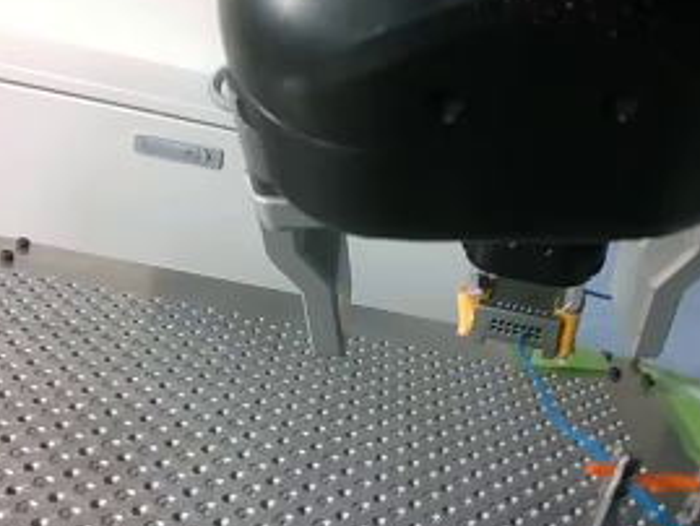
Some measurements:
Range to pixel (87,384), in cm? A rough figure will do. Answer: 50
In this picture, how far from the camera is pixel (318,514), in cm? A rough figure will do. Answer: 42
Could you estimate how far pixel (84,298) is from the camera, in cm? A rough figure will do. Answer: 61
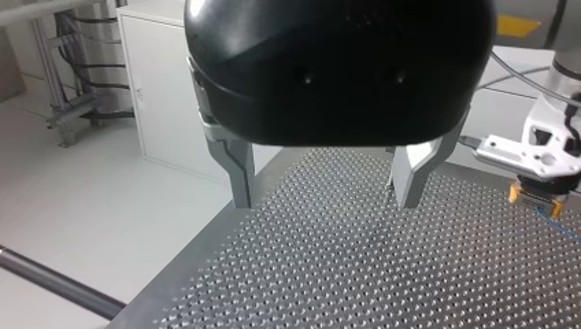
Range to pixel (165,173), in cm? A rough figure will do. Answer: 200
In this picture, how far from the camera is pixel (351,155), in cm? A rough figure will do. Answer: 92
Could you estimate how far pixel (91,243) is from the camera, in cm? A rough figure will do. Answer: 161
